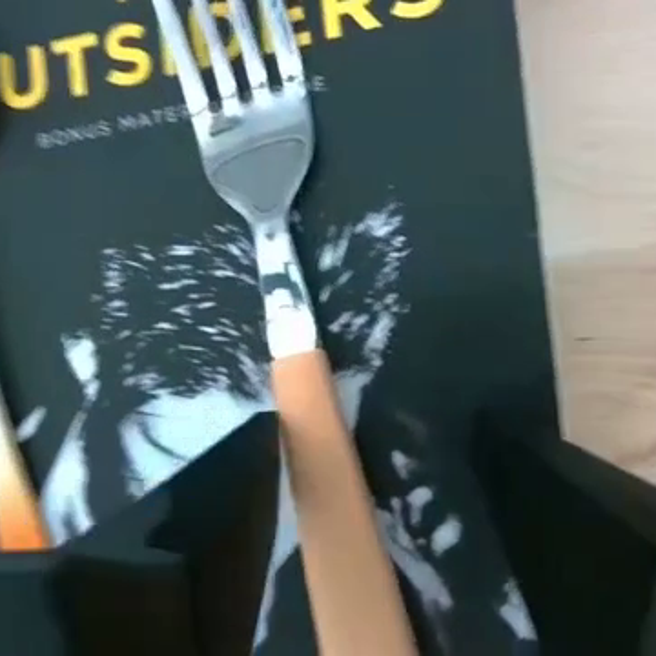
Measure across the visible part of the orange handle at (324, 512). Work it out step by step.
True size ≈ 1.3 cm
Edge pixels: (298, 520), (370, 500)
Size in the image = √((370 − 298)² + (520 − 500)²) = 75 px
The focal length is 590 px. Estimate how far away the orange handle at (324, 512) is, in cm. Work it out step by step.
Depth = focal length × true size / size in the image = 590 × 1.3 / 75 = 10.2 cm
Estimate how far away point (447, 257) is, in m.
0.101
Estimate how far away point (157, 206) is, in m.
0.113
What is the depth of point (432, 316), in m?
0.102
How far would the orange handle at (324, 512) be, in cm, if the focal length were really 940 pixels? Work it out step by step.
Depth = focal length × true size / size in the image = 940 × 1.3 / 75 = 16.3 cm
